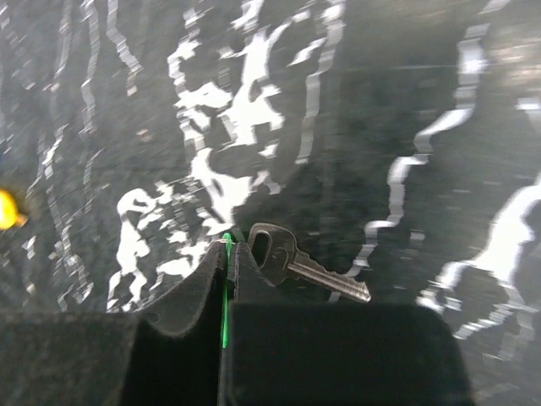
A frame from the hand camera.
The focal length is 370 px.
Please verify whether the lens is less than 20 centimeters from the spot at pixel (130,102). yes
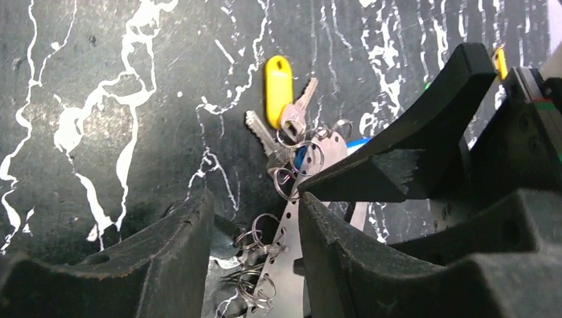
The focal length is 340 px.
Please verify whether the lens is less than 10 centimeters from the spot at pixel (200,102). no
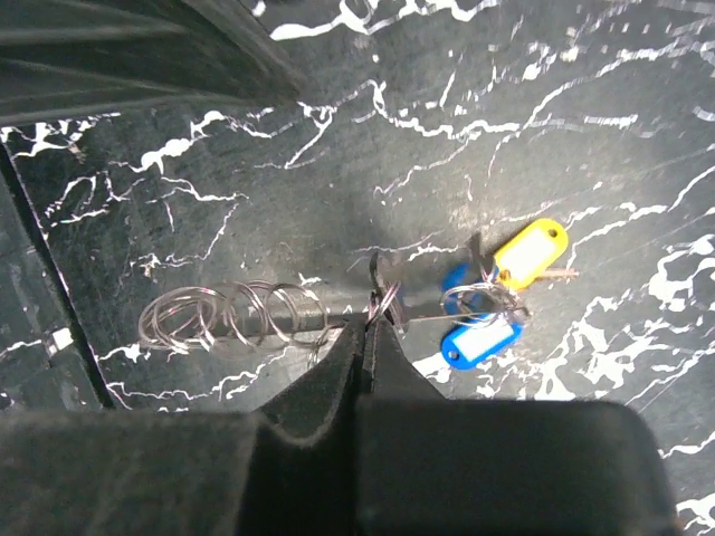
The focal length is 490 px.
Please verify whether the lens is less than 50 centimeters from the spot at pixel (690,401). yes
